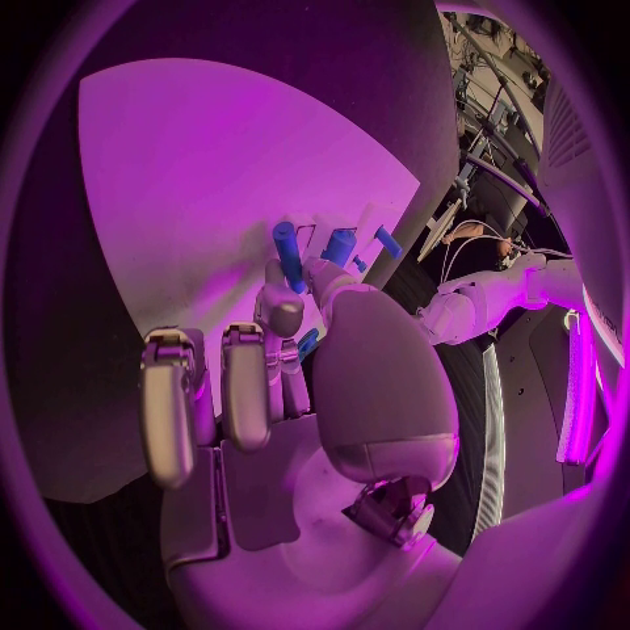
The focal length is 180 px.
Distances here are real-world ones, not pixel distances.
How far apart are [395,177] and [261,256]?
18.4 cm

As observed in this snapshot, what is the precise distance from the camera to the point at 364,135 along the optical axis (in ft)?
0.355

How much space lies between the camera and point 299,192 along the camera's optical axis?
110mm

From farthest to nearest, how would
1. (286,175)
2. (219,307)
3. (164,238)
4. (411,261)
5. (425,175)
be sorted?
(411,261) > (425,175) > (219,307) > (286,175) > (164,238)

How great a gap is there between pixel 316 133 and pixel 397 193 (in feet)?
0.586

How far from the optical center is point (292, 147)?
0.083 meters

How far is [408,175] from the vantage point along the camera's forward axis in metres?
0.198

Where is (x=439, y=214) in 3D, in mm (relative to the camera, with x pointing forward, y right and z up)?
(1314, 1222, 762)

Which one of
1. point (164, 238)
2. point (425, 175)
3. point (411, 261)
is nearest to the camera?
point (164, 238)

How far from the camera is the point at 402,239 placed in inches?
17.07

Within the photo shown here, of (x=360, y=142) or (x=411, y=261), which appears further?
(x=411, y=261)

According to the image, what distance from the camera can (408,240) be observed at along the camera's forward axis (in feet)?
1.656

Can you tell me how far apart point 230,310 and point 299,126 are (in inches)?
4.67

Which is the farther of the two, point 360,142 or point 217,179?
point 360,142

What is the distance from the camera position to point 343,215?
0.163 meters

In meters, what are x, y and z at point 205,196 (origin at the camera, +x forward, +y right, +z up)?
(0.069, -0.052, 0.046)

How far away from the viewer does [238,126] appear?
0.191ft

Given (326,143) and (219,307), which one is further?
(219,307)

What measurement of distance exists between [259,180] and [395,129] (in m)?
0.147

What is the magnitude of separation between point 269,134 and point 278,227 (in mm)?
47

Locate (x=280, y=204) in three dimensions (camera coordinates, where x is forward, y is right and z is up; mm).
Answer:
(106, -20, 58)

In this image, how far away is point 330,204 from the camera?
13.8 centimetres

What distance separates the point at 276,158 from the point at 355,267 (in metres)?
0.201
